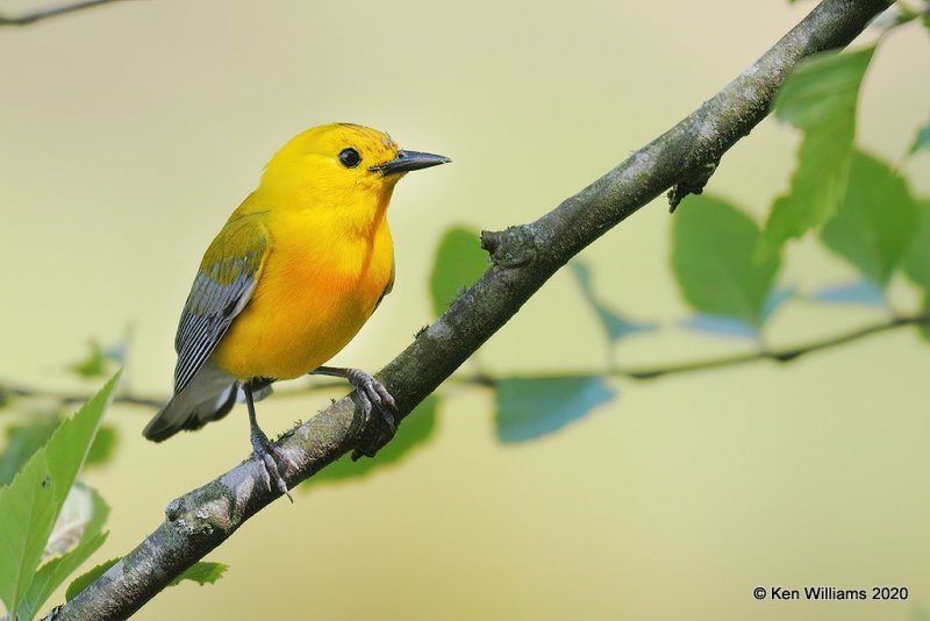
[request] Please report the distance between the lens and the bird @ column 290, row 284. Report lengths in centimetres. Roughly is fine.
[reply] 41 centimetres
